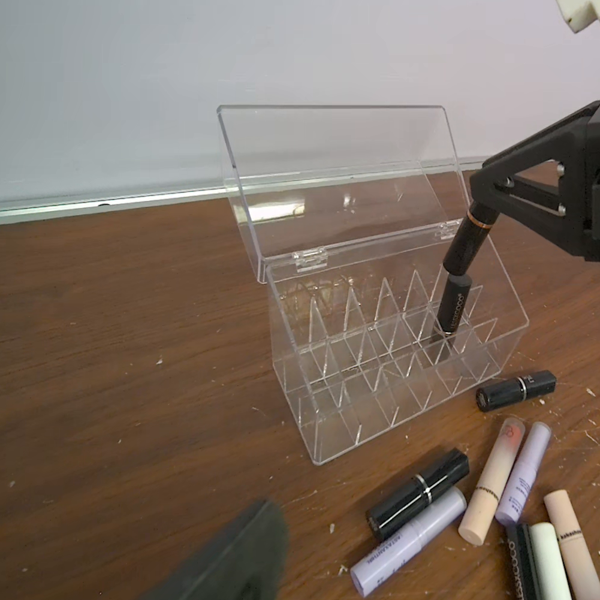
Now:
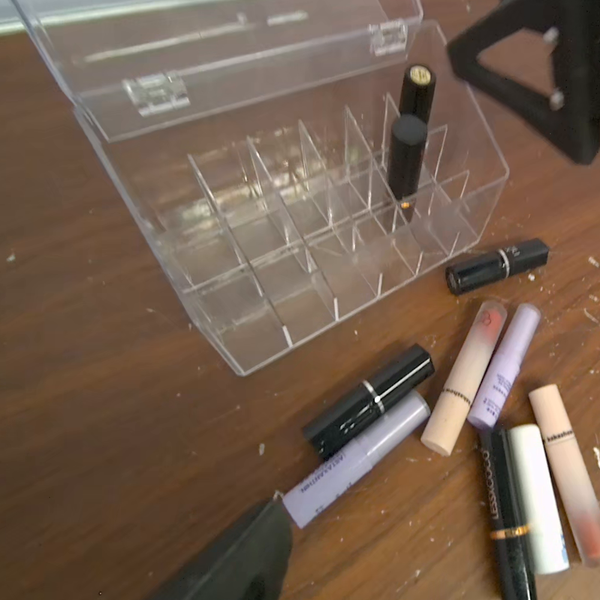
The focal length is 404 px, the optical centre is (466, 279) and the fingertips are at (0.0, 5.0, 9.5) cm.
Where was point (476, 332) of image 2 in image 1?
[502, 441]
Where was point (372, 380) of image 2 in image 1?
[422, 474]
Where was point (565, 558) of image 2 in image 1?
out of view
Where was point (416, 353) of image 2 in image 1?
[456, 455]
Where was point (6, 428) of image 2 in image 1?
[142, 494]
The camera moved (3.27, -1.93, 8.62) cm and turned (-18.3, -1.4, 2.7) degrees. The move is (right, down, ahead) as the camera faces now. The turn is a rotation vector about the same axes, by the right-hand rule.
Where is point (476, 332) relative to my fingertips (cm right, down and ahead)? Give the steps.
In image 1: (502, 441)
Lens distortion: small
Corrected for the turn = (502, 441) rotated by (18.3, 1.4, -2.7) degrees = (513, 302)
Shift in x = 513 − 476 = 37 px
Pixels from centre = 513 − 466 = 47 px
Depth = (focal length × move right − pixels from centre × move ahead) ÷ shift = (404 × 3.27 − 47 × 8.62) ÷ 37 = (1321.08 − 405.14) ÷ 37 = 915.94 ÷ 37 = 24.8 cm
Right of the camera ≈ 0.6 cm
Down from the camera ≈ 3.0 cm
Offset = (right, down, depth) − fingertips = (0.6, 3.0, 24.8) − (0.0, 5.0, 9.5) = (0.6, -2.0, 15.3) cm
Between the fingers? no
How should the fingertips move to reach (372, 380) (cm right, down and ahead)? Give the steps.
In image 1: (422, 474)
Lens distortion: small
Corrected for the turn = (422, 474) rotated by (18.3, 1.4, -2.7) degrees = (441, 333)
Shift in x = 441 − 372 = 69 px
Pixels from centre = 441 − 466 = -25 px
Depth = (focal length × move right − pixels from centre × move ahead) ÷ shift = (404 × 3.27 − (-25) × 8.62) ÷ 69 = (1321.08 − (-215.5)) ÷ 69 = 1536.58 ÷ 69 = 22.3 cm
Right of the camera ≈ -5.2 cm
Down from the camera ≈ 5.1 cm
Offset = (right, down, depth) − fingertips = (-5.2, 5.1, 22.3) − (0.0, 5.0, 9.5) = (-5.2, 0.1, 12.8) cm
Between the fingers? no
